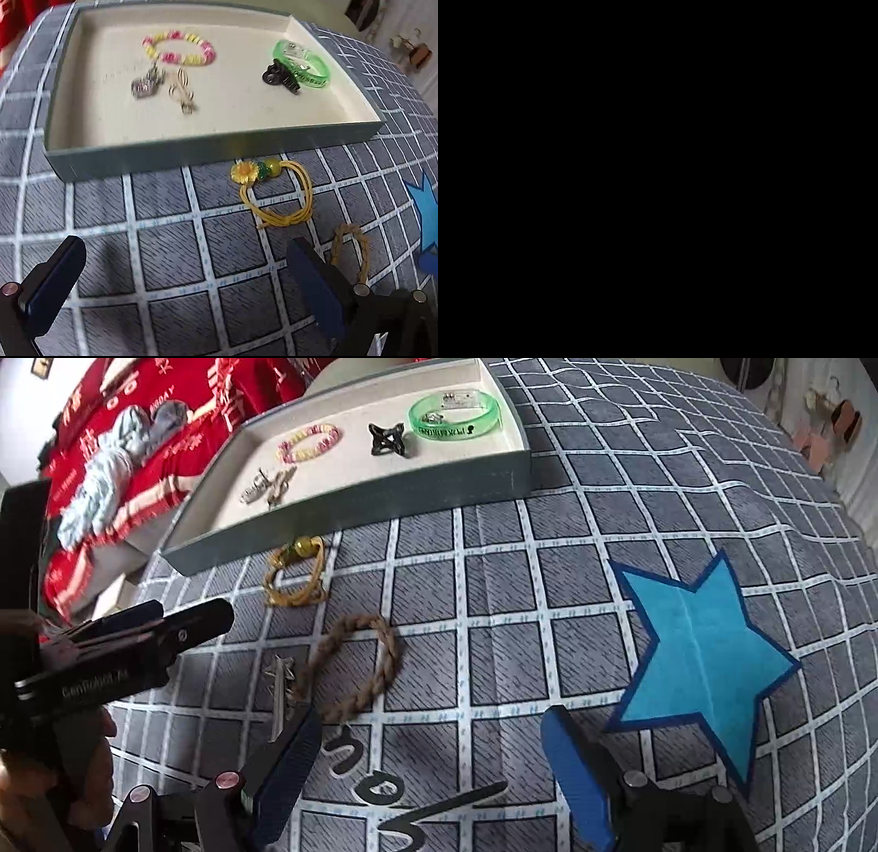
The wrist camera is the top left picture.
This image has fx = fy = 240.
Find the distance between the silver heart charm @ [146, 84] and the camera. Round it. About 18 cm.
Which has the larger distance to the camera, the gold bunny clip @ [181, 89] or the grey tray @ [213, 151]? The gold bunny clip is the more distant one.
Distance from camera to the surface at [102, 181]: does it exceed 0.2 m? nope
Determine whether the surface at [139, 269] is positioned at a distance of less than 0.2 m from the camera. yep
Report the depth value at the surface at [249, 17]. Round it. About 27 cm from the camera.
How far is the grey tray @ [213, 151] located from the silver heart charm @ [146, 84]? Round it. Straight line: 8 cm.
